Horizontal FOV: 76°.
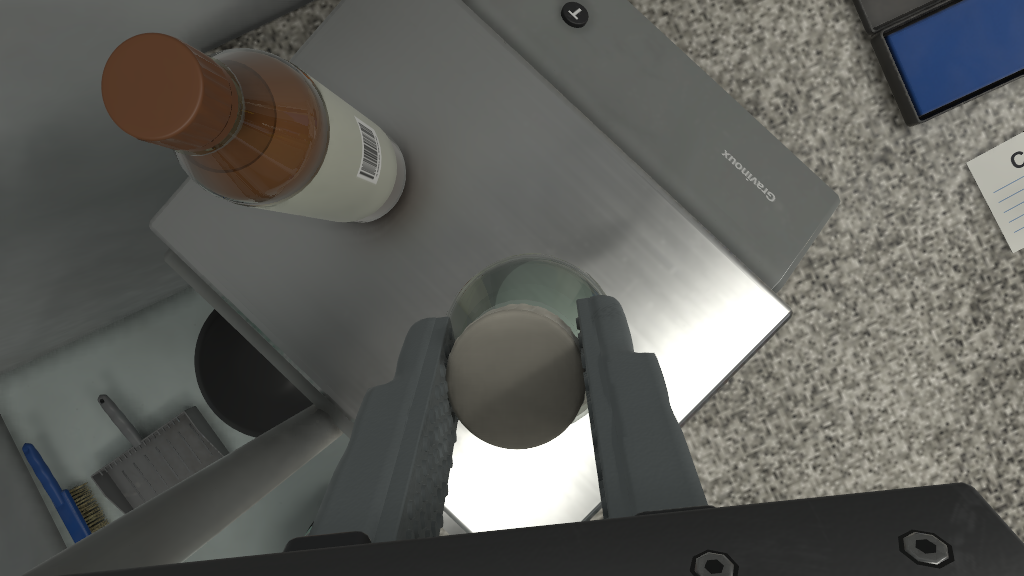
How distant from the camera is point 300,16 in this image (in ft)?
1.58

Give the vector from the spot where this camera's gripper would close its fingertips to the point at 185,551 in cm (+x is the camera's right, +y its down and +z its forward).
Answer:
(-12.7, 8.8, 8.8)

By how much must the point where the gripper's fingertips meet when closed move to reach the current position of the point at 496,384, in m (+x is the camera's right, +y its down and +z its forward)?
(-0.005, 0.008, -0.021)

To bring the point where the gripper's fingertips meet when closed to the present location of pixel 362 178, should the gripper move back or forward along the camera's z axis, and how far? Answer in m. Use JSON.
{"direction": "forward", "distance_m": 0.137}

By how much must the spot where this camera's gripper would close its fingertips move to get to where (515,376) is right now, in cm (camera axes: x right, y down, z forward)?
(-0.1, 0.6, -2.2)

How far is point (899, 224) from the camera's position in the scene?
0.49 metres

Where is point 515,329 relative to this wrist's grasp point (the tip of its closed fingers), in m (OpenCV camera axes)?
(-0.001, -0.004, -0.022)

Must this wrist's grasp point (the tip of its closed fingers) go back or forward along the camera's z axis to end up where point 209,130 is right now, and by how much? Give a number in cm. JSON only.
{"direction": "forward", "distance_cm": 3.5}

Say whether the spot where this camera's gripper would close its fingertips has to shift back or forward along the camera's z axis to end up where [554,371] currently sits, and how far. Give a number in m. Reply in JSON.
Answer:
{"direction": "back", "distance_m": 0.022}

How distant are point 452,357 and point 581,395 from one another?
0.03 metres

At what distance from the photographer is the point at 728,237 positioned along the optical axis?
15.46 inches

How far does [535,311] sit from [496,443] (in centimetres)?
3.0

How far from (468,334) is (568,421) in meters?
0.03

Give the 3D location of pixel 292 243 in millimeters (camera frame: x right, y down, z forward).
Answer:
(-132, -27, 392)

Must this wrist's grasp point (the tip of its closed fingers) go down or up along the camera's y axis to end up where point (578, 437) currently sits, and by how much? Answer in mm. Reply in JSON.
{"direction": "down", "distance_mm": 75}

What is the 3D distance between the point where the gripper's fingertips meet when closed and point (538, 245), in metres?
0.22

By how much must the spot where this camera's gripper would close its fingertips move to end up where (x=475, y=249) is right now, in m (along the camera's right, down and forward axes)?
(-0.023, -0.036, 0.220)

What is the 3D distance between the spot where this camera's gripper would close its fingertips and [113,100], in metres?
0.14

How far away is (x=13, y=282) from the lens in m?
0.82

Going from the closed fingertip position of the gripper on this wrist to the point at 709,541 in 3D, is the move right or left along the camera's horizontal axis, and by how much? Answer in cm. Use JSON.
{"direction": "right", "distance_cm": 2.0}
